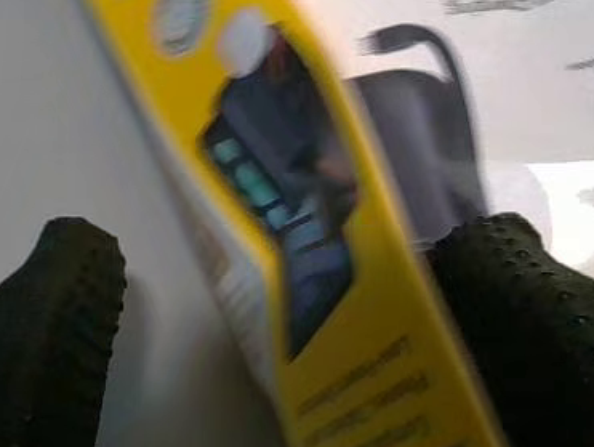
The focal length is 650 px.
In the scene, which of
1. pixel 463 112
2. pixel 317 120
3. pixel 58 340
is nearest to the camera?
pixel 58 340

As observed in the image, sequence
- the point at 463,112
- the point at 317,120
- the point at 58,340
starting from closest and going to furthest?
the point at 58,340 → the point at 317,120 → the point at 463,112

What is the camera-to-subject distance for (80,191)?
126mm

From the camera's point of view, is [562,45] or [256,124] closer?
[256,124]

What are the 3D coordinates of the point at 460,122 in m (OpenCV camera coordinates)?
(0.028, -0.018, 0.116)

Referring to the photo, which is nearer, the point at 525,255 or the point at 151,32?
the point at 525,255

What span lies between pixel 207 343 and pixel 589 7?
0.098 meters

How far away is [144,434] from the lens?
10.9 cm

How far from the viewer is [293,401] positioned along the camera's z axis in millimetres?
94

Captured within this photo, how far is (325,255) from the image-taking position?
90 millimetres

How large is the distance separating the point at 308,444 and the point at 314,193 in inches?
1.36

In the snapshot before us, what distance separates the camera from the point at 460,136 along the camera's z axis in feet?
0.377

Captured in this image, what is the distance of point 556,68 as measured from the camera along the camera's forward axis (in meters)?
0.126

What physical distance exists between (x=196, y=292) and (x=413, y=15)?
66 mm

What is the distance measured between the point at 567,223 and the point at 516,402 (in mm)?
54

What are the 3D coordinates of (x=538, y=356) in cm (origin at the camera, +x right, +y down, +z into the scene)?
(2.5, 1.4, 7.1)

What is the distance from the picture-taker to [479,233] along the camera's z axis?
0.088m

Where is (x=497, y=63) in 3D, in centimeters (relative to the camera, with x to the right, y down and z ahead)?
(3.7, -3.0, 12.3)

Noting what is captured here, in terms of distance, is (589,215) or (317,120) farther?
(589,215)

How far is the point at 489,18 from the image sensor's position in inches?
4.92

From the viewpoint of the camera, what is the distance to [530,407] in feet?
0.234

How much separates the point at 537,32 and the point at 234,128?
66 mm
